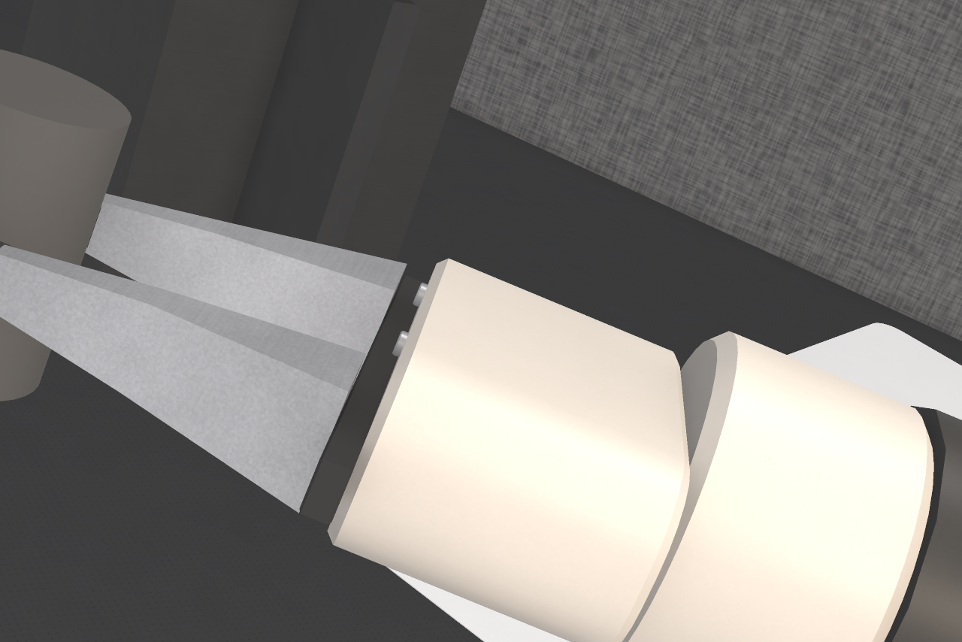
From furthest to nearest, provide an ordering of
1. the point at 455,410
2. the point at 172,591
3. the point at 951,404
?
the point at 172,591, the point at 951,404, the point at 455,410

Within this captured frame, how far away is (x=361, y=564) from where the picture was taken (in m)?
1.994

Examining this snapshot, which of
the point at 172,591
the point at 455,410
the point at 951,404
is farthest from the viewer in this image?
the point at 172,591

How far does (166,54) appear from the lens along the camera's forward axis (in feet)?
6.727

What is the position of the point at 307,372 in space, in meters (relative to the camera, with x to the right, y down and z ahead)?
(-0.031, 0.009, 0.312)

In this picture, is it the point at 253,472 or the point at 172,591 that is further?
the point at 172,591

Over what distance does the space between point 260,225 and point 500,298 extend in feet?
5.969

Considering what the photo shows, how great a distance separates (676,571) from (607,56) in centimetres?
318.8

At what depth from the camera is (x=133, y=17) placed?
6.925 ft

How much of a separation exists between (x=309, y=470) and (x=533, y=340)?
5.9 centimetres

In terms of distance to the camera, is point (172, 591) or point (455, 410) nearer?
point (455, 410)

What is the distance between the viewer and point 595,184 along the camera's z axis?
3468 mm

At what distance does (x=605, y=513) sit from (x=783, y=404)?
46 mm

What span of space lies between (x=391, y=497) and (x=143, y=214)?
0.323 ft

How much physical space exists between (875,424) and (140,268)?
156 millimetres

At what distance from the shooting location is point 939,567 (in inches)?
12.72

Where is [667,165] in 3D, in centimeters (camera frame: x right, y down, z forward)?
(36.7, -30.8, 347.3)

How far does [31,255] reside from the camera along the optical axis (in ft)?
1.076

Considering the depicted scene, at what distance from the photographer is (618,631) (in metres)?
0.316

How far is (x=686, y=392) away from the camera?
36.0 cm

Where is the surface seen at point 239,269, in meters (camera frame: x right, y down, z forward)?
(-0.051, -0.011, 0.373)

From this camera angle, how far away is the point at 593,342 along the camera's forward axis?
36.6 centimetres

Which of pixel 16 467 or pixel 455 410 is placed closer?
pixel 455 410
